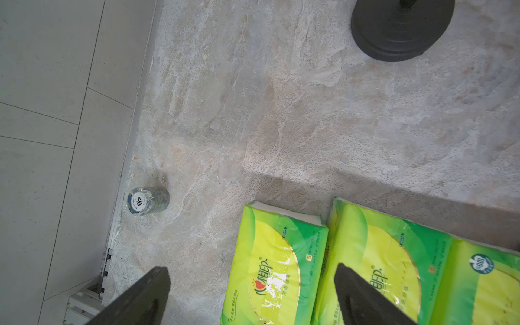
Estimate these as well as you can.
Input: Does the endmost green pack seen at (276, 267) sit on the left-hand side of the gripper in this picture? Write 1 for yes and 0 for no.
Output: 0
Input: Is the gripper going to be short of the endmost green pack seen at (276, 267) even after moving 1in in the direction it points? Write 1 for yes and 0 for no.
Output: 1
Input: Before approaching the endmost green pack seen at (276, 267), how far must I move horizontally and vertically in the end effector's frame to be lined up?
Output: 1.0in right and 3.3in down
